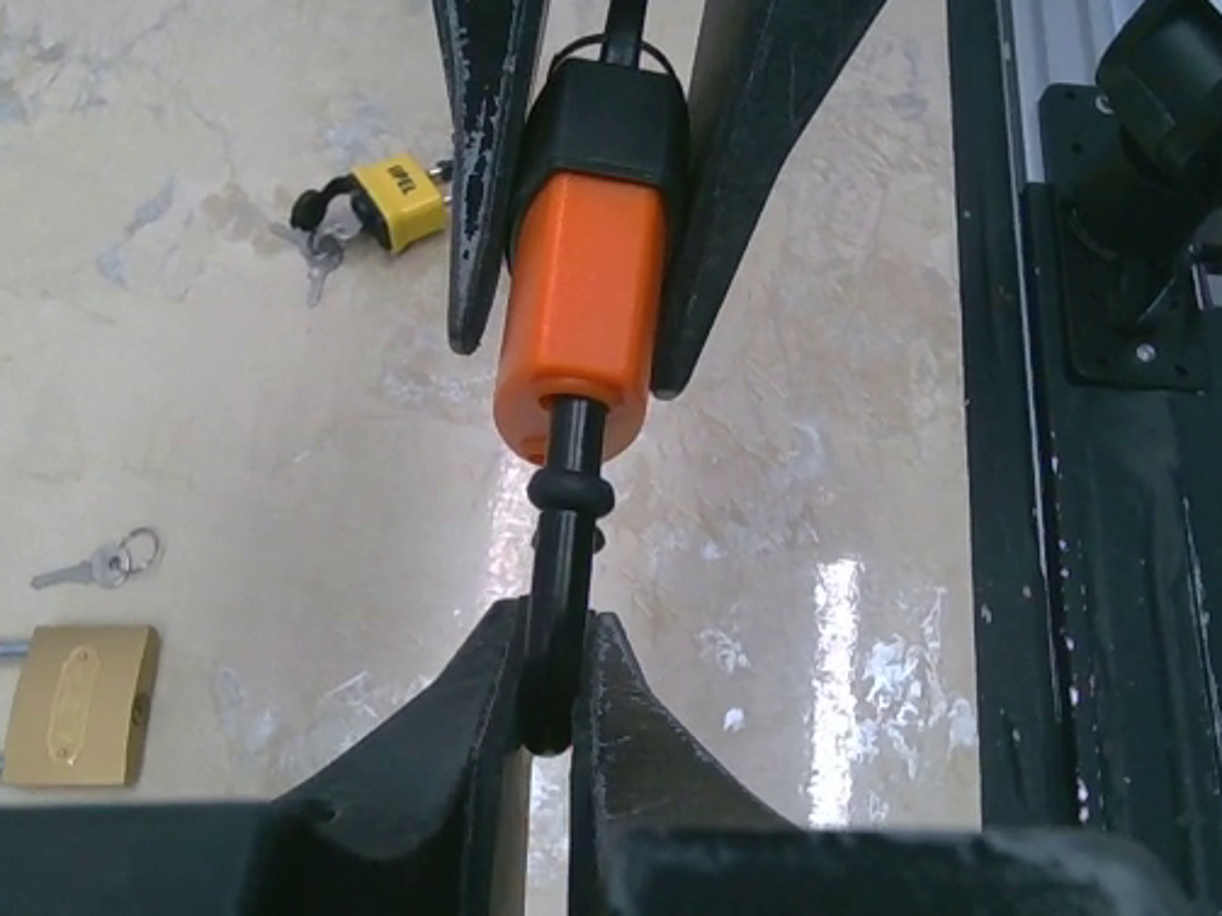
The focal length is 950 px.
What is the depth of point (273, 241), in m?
0.507
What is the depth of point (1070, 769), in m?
0.408
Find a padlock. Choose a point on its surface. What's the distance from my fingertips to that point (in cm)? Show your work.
Where the fingertips would meet: at (555, 628), depth: about 14.8 cm
Padlock: at (88, 676), depth: about 39.6 cm
Forward = object depth - fingertip depth = 39.6 - 14.8 = 24.8 cm
Right of the fingertips: about -21.1 cm
Down from the fingertips: about 6.2 cm
Distance = sqrt(forward^2 + right^2 + down^2) = sqrt(24.8^2 + (-21.1)^2 + 6.2^2) = 33.1 cm
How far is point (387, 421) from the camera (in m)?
0.466
